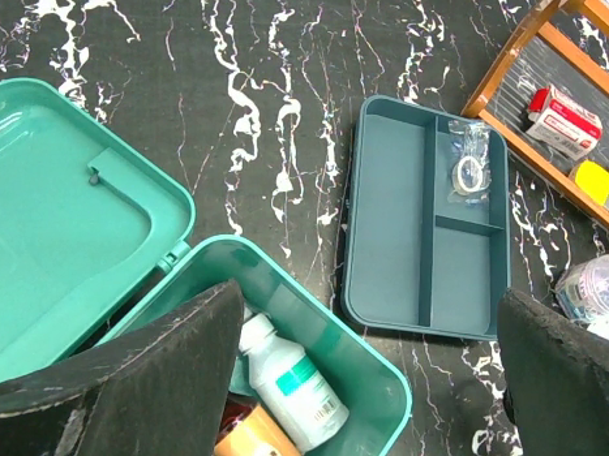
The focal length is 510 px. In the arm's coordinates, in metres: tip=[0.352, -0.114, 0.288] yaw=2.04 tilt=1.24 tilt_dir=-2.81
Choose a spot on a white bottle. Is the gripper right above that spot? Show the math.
White bottle: pixel (284, 375)
Going straight down, the gripper lands at: (236, 369)
Offset right in the picture ~ 0.027 m
Offset up in the picture ~ -0.006 m
Picture right, in the arm's axes = (cos(yaw), sin(yaw)) = (cos(2.04), sin(2.04)) = (-0.452, 0.892)
Picture up, in the arm's axes = (-sin(yaw), cos(yaw)) = (-0.892, -0.452)
Move = offset right * picture right + offset up * picture up = 0.027 * (-0.452, 0.892) + (-0.006) * (-0.892, -0.452) = (-0.007, 0.027) m
Goal = tip + move = (0.352, -0.114) + (-0.007, 0.027) = (0.345, -0.087) m
Distance to move = sqrt((-0.007)**2 + 0.027**2) = 0.028 m
Lined up (within 0.02 m)? 0.028 >= 0.02, so no
